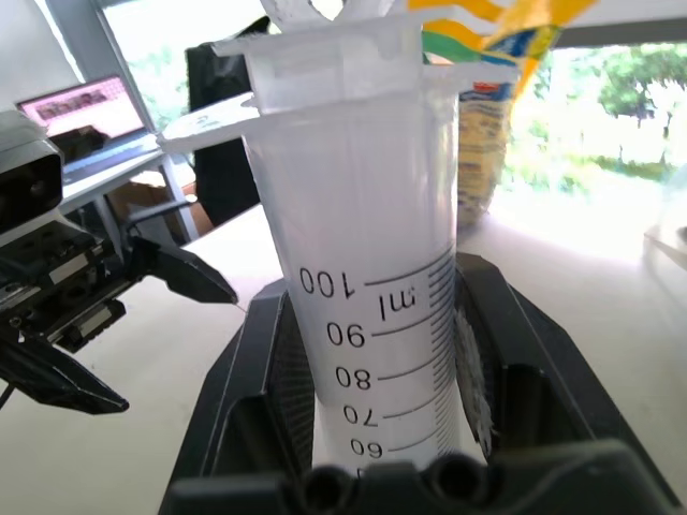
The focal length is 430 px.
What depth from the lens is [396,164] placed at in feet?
0.208

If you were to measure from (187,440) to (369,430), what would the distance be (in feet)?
0.124

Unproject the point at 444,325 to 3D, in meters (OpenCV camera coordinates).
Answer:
(0.020, 0.013, 0.079)

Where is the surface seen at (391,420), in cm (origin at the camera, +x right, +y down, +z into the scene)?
(1.0, 3.2, 8.3)

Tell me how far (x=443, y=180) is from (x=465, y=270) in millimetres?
20

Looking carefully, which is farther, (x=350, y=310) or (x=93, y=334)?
(x=93, y=334)

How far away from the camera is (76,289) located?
20.2 cm

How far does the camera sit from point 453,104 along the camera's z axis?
68 millimetres

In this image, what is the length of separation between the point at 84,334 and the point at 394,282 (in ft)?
0.630

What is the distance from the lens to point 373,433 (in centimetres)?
8.5

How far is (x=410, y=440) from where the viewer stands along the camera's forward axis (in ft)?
0.281

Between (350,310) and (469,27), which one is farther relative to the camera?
(469,27)

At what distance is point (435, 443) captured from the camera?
89 millimetres

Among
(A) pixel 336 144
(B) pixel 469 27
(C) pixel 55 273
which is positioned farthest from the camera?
(B) pixel 469 27

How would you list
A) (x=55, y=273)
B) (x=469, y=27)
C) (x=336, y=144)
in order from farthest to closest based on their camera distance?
(x=469, y=27)
(x=55, y=273)
(x=336, y=144)

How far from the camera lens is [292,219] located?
0.068 metres

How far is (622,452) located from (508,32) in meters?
0.389

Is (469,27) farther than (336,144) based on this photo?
Yes

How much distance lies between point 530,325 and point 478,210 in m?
0.409

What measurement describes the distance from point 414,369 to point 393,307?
1.5cm

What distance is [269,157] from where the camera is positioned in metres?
0.065

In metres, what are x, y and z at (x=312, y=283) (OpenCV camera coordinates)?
(-0.004, 0.005, 0.072)

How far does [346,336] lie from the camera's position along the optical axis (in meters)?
0.074
